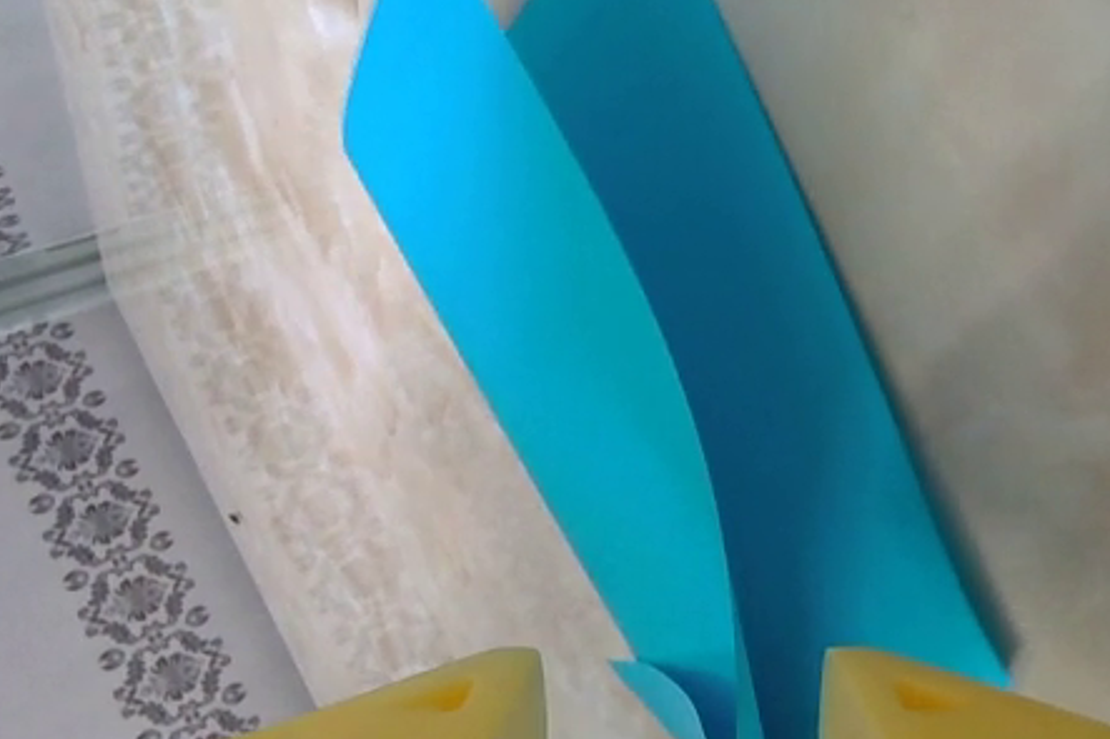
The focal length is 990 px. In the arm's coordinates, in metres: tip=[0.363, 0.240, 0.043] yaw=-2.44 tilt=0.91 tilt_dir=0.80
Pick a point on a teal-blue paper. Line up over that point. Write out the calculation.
Teal-blue paper: pixel (582, 184)
Spot straight below the gripper: (902, 550)
Gap right in the picture ≈ -0.056 m
Gap up in the picture ≈ 0.027 m
Picture right, in the arm's axes = (cos(yaw), sin(yaw)) = (cos(-2.44), sin(-2.44)) = (-0.764, -0.645)
Picture up, in the arm's axes = (-sin(yaw), cos(yaw)) = (0.645, -0.764)
Move = gap right × picture right + gap up × picture up = -0.056 × (-0.764, -0.645) + 0.027 × (0.645, -0.764) = (0.060, 0.015) m
Goal = tip + move = (0.363, 0.240) + (0.060, 0.015) = (0.423, 0.255) m
Distance to move = √(0.060² + 0.015²) = 0.062 m
Lined up before moving (within 0.02 m)? 0.062 ≥ 0.02, so no
